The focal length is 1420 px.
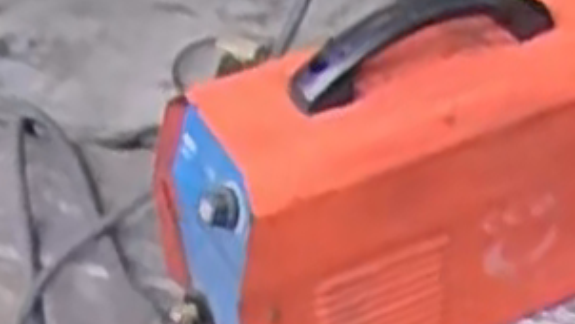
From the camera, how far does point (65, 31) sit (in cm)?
206.7

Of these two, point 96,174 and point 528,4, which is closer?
point 528,4

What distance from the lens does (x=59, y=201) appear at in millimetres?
1130

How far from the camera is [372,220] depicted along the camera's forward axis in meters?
0.89

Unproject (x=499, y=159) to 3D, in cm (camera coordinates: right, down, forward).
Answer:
(13.6, -0.2, 90.8)

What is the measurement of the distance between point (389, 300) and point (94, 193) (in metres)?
0.29

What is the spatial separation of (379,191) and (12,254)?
1.137ft

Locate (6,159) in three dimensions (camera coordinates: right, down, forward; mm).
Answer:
(-227, -2, 1173)

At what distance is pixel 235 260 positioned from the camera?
0.90 m

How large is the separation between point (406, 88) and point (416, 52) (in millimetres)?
24

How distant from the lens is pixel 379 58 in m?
0.89

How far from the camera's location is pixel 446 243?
936 millimetres

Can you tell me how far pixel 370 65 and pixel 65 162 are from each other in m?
0.37

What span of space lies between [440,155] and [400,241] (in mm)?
67

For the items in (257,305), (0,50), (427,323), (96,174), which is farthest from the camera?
(0,50)

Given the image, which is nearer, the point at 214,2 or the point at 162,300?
the point at 162,300

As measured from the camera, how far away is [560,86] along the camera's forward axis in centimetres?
91.4

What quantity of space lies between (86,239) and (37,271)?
0.05 m

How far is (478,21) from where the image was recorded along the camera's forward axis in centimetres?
91.4

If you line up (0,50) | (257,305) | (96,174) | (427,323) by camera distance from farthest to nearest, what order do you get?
(0,50)
(96,174)
(427,323)
(257,305)

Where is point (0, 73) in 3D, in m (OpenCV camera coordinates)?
(-0.379, -0.117, 1.918)

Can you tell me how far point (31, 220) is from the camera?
43.84 inches
